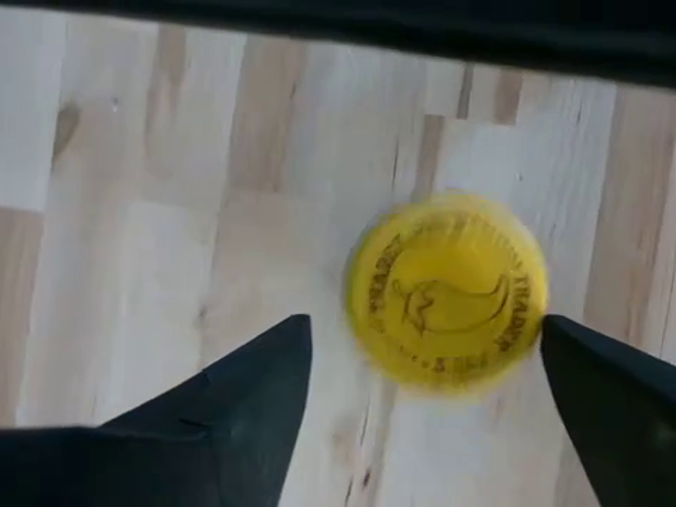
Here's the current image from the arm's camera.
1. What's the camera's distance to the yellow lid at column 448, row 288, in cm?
Approximately 10.2 centimeters.
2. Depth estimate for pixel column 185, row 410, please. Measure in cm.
Around 6.4 centimeters.
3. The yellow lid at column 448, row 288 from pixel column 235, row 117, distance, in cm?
It comes to 16.3 centimeters.
